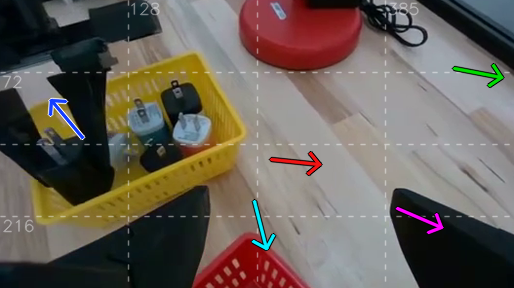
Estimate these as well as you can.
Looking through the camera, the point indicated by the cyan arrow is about 19.2 centimetres away.
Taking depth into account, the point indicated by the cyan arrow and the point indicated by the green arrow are 33.1 centimetres apart.
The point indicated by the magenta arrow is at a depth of 7.8 centimetres.
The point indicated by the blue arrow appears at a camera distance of 27.2 centimetres.
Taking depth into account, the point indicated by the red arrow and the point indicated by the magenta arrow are 21.1 centimetres apart.
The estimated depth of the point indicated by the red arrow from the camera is 28.9 centimetres.
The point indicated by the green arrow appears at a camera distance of 33.6 centimetres.
